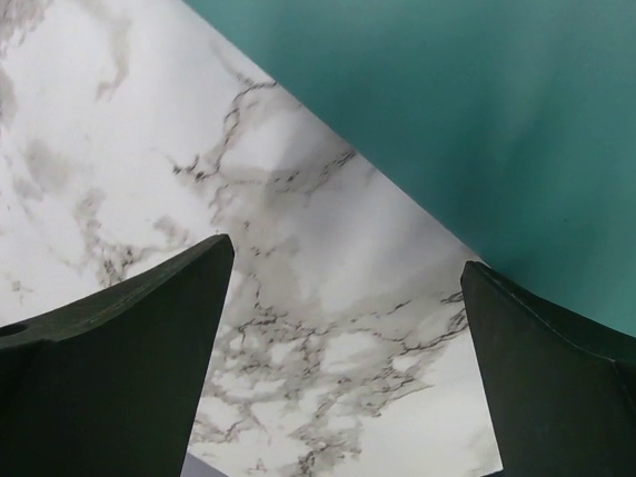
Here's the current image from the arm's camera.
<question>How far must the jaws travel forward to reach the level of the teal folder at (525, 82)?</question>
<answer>Projected onto the approach axis, the distance from the fingertips to the teal folder at (525, 82) comes to 1.0 inches.</answer>
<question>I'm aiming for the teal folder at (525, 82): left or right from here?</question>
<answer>From the hand's current position, the teal folder at (525, 82) is to the right.</answer>
